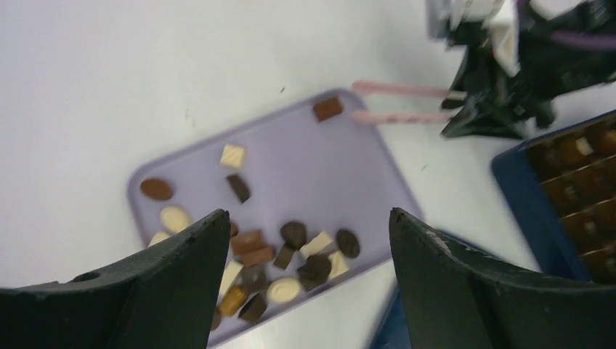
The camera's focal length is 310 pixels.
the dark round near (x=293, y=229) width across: 2.8 cm.
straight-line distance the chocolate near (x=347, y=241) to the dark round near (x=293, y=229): 6.4 cm.
